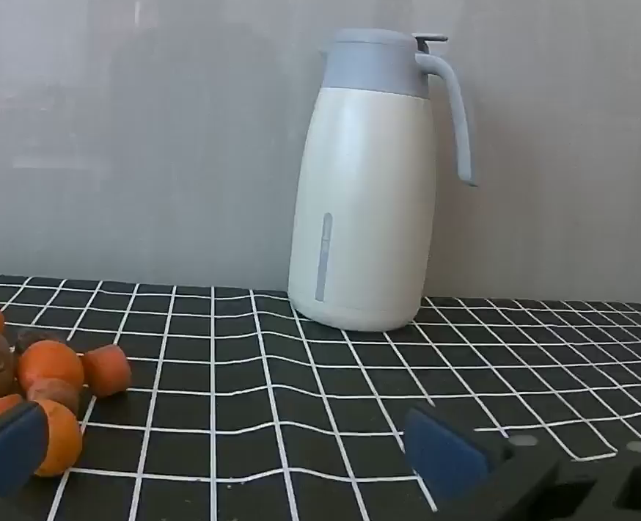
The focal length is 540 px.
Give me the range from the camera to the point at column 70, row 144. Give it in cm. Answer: 52.4 centimetres
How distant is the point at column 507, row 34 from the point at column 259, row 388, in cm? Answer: 48.7 centimetres
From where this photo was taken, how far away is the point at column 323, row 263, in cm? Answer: 47.5 centimetres
